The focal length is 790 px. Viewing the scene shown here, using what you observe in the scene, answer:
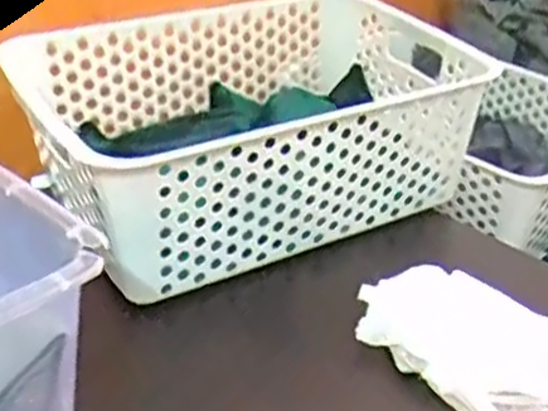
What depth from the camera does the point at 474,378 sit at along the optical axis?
1.411ft

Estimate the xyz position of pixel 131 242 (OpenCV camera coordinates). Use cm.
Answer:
(-8.4, 2.2, 47.4)

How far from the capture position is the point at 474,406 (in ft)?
1.375

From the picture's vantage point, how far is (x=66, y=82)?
0.605m

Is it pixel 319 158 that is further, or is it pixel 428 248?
pixel 428 248

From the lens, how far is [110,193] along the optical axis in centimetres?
45.2

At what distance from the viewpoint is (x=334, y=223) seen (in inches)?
21.79

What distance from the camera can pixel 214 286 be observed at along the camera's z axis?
1.747 ft

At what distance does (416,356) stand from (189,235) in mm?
154

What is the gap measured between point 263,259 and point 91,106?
7.63 inches

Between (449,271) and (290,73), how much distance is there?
0.278 metres

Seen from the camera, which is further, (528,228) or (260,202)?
(528,228)

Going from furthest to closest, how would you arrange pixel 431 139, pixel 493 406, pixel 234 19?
1. pixel 234 19
2. pixel 431 139
3. pixel 493 406

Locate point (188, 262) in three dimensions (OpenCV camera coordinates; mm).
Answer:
(-53, 36, 497)

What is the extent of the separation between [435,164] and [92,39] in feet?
0.891

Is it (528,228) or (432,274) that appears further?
(528,228)

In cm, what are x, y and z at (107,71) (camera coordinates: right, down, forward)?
(-12.6, -10.2, 61.8)

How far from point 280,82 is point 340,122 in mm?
215

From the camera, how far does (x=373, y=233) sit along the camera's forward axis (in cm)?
58.5

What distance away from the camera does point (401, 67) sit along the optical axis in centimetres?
66.5

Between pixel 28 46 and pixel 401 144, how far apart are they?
270 millimetres

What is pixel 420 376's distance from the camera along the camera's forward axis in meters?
0.444

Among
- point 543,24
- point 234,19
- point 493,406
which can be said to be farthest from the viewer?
point 543,24
